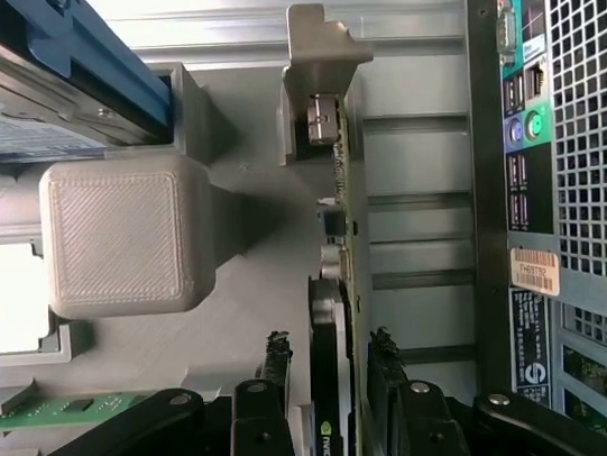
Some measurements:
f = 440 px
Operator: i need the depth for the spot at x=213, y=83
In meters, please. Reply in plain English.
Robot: The camera is 0.221 metres from the spot at x=213, y=83.
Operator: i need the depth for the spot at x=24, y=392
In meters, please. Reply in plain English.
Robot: The camera is 0.214 metres from the spot at x=24, y=392.
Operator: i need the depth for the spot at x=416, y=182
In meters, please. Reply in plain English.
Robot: The camera is 0.228 metres from the spot at x=416, y=182.
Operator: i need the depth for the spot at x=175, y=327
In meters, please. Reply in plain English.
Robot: The camera is 0.223 metres from the spot at x=175, y=327.
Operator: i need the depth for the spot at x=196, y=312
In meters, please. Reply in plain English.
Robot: The camera is 0.223 metres from the spot at x=196, y=312.
